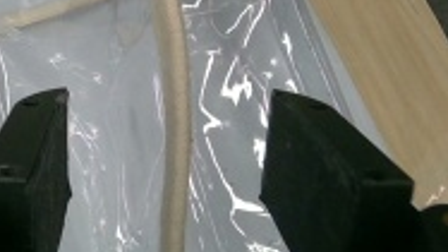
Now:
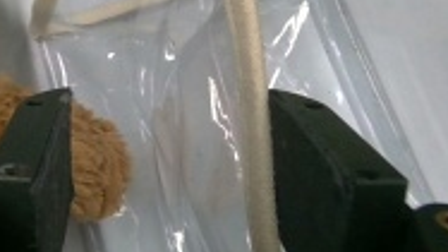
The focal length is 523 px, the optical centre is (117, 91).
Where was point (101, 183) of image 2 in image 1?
out of view
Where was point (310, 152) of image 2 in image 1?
on the gripper
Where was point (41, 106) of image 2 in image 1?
on the gripper
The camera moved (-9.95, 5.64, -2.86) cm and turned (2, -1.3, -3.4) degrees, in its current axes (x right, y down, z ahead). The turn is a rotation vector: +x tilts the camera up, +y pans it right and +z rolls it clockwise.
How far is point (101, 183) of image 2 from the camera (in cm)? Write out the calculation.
In image 1: out of view, so can't triangulate
Depth ≈ 22.7 cm
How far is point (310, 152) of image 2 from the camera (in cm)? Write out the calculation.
In image 1: it moves with the camera, so can't triangulate
Depth ≈ 8.2 cm
